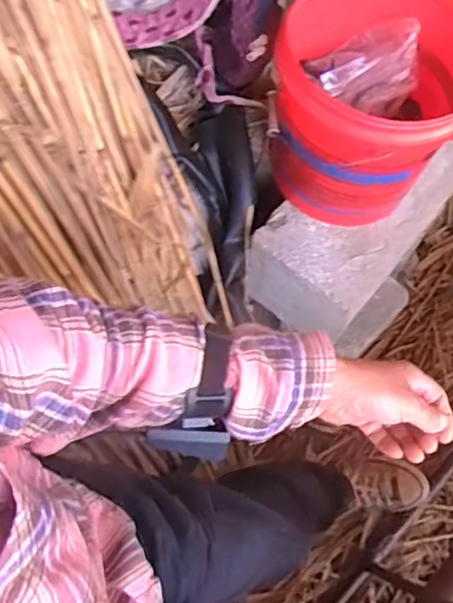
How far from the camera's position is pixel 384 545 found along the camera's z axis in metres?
1.233

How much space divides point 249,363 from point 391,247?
530mm

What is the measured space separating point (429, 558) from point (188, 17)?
113.4cm

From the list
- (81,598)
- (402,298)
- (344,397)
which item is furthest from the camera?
(402,298)

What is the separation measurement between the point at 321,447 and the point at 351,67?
81.6 centimetres

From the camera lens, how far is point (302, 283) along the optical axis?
0.887 meters

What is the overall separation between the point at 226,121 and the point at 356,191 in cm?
26.2

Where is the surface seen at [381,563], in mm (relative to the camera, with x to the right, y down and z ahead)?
(315, 534, 1227)

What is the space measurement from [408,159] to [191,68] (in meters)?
0.408

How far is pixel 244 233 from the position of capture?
931 mm

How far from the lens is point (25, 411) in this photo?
0.981 ft

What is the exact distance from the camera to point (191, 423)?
48.2cm

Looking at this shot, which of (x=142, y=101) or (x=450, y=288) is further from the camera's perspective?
(x=450, y=288)

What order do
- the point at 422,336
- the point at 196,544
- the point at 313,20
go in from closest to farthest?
the point at 196,544 < the point at 313,20 < the point at 422,336

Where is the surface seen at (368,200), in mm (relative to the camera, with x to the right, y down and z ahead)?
(200, -142, 833)

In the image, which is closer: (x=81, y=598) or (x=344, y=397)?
(x=81, y=598)

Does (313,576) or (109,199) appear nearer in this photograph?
(109,199)

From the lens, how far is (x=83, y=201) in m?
0.631

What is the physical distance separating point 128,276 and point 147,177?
0.123 meters

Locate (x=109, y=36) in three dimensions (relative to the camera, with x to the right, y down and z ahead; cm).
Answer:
(-12.0, -27.3, 60.7)

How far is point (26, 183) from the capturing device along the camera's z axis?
58.9 cm

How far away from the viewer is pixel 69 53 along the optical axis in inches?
22.22

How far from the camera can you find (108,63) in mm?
614
